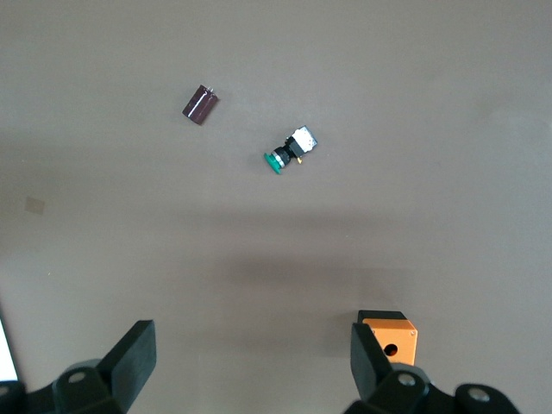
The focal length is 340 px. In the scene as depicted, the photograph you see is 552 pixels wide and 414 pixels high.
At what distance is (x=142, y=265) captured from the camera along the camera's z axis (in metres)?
0.55

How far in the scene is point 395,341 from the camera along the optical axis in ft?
1.67

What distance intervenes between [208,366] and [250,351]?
0.08m

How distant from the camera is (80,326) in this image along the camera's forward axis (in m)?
0.57

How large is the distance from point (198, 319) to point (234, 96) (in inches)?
14.67

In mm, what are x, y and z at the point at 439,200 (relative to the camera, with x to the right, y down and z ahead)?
(259, -13, 533)

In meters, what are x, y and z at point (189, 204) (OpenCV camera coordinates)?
(-0.143, -0.006, 0.538)

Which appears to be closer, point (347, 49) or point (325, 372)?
point (347, 49)

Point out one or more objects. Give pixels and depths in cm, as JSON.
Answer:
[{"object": "orange box", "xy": [390, 339], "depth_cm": 51.0}, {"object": "dark maroon block", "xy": [199, 104], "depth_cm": 49.3}, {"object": "green-capped switch", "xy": [290, 150], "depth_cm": 50.2}]

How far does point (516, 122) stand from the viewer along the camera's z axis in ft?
1.68

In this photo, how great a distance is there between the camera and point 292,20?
49.3 cm

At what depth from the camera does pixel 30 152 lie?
52.6 centimetres

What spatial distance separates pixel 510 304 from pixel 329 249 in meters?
0.33

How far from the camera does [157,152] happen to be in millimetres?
525

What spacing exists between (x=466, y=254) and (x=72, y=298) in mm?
666

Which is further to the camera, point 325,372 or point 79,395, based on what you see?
point 325,372

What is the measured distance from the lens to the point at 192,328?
571 millimetres

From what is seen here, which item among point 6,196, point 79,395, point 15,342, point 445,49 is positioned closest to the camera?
point 79,395
